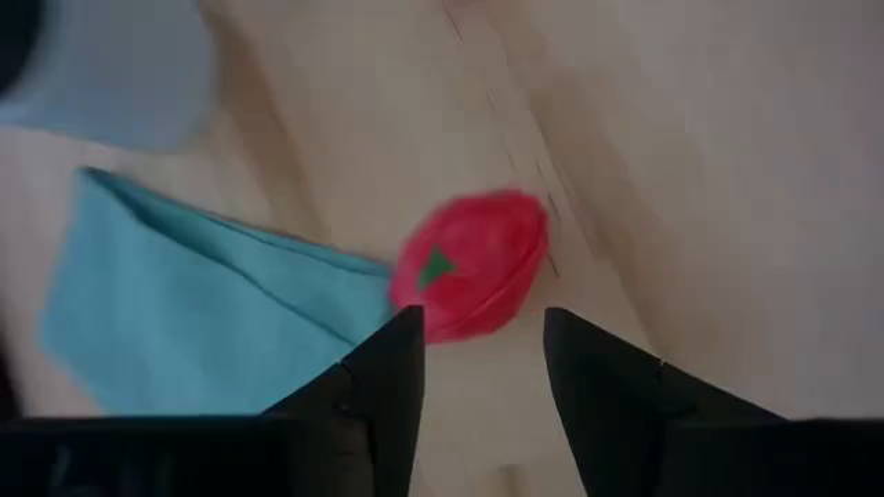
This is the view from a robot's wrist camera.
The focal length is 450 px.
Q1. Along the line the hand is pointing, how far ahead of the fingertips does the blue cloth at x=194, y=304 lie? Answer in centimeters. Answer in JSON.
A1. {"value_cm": 11.4}

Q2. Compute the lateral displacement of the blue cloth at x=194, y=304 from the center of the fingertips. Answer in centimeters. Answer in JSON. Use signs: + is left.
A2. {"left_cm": 14.3}

